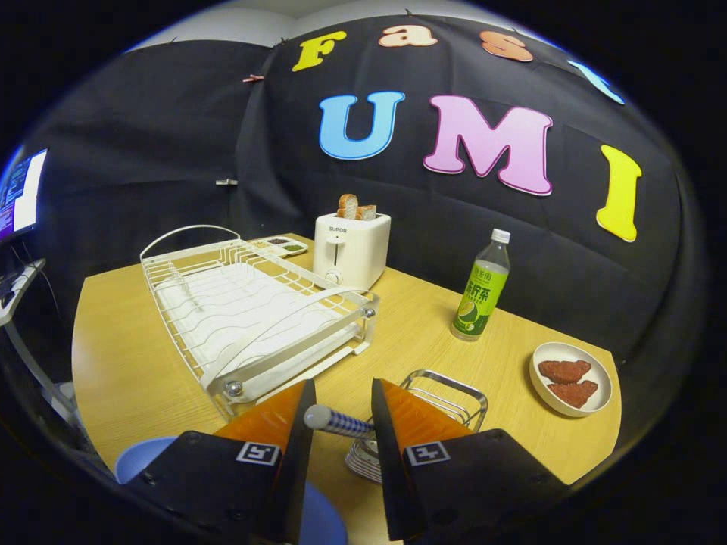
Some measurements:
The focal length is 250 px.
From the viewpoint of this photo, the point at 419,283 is sixty centimetres away.
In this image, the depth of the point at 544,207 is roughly forty-seven centimetres.
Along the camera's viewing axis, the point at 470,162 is fifty-four centimetres out.
